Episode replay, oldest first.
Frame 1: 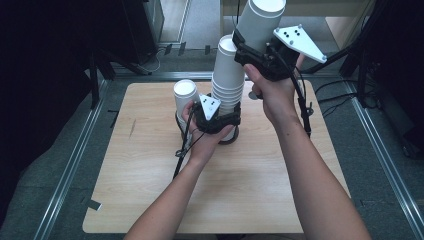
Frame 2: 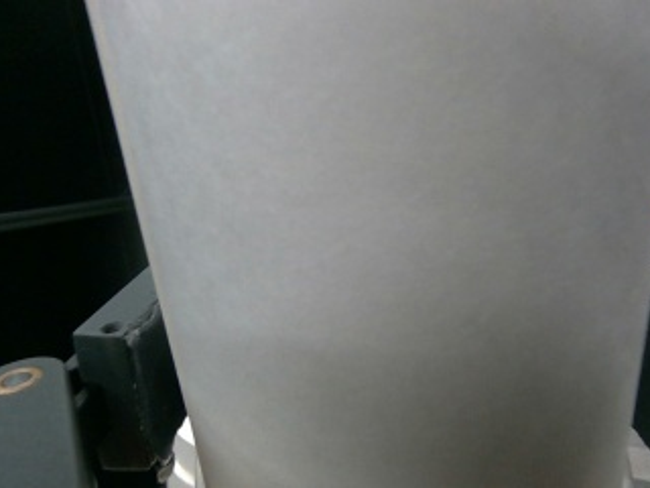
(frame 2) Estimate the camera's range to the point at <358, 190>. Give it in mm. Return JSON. {"answer_mm": 42}
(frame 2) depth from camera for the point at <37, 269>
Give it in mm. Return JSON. {"answer_mm": 1110}
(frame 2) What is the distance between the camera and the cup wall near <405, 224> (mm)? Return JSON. {"answer_mm": 43}
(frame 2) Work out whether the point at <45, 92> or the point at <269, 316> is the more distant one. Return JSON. {"answer": "point at <45, 92>"}
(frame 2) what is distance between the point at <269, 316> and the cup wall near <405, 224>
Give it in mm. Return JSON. {"answer_mm": 19}
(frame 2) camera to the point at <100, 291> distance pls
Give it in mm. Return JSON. {"answer_mm": 1257}
